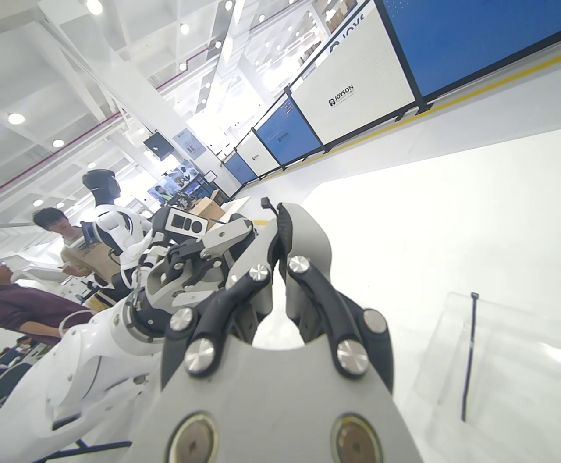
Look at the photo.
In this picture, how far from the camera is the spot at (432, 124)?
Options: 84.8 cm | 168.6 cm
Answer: 168.6 cm
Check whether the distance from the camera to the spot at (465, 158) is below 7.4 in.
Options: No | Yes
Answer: No
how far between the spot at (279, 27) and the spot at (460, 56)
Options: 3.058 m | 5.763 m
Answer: 5.763 m
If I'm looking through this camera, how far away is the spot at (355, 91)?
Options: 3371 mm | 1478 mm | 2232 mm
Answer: 2232 mm
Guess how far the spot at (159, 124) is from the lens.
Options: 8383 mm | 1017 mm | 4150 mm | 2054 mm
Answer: 4150 mm
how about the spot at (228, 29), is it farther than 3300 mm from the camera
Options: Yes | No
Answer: Yes
